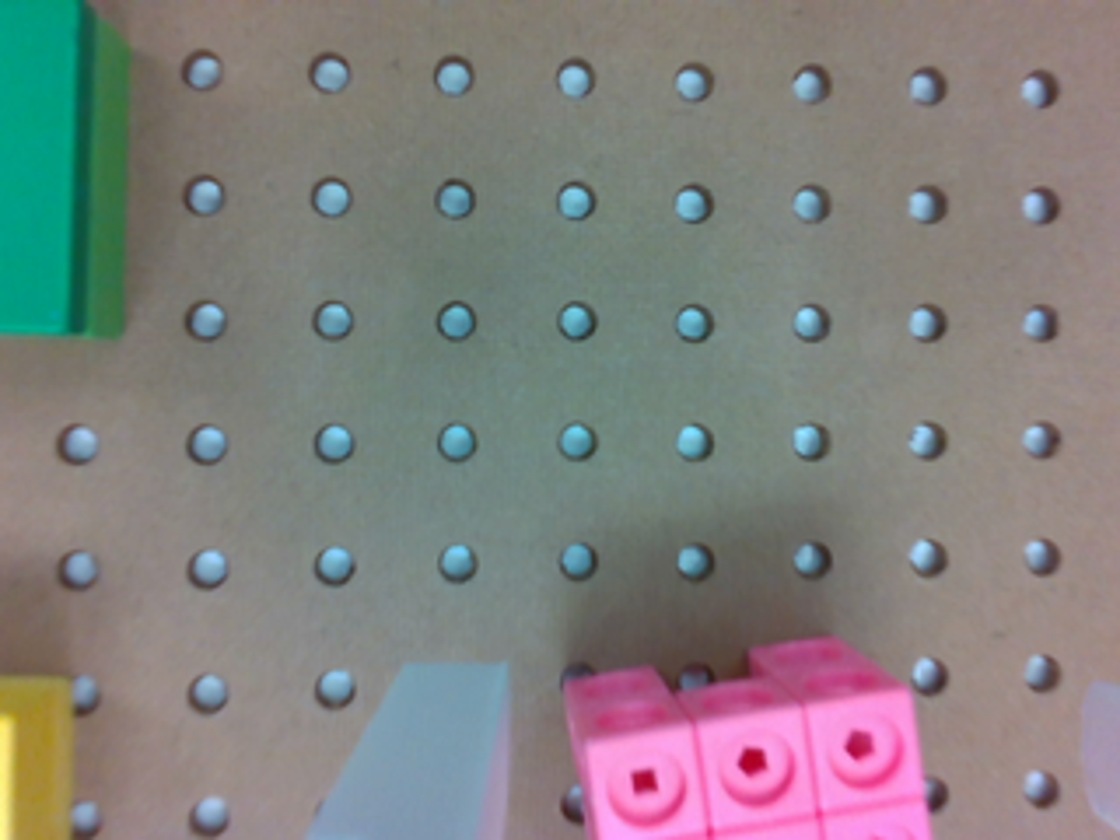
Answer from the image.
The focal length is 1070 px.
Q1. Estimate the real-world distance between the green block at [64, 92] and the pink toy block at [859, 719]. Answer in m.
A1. 0.178

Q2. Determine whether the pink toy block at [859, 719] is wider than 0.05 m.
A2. No.

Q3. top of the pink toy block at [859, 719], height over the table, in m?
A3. 0.041

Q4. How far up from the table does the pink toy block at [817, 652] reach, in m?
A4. 0.019

